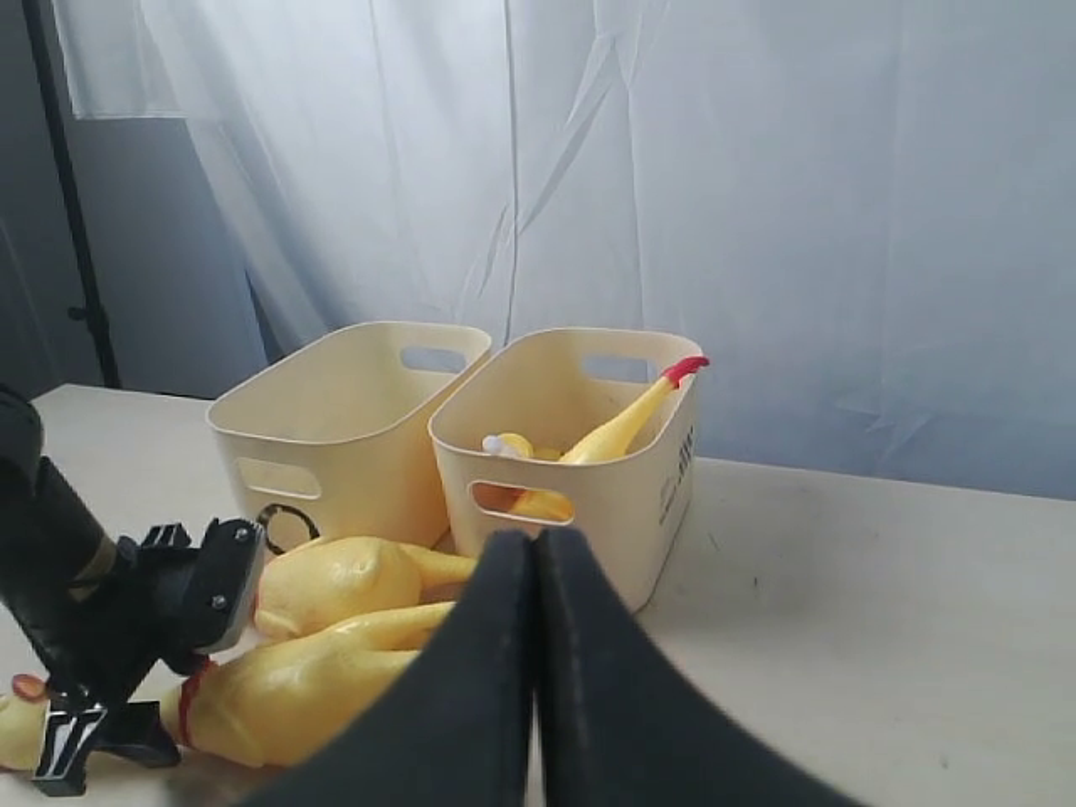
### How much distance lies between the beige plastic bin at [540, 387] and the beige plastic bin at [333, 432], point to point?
20.9 cm

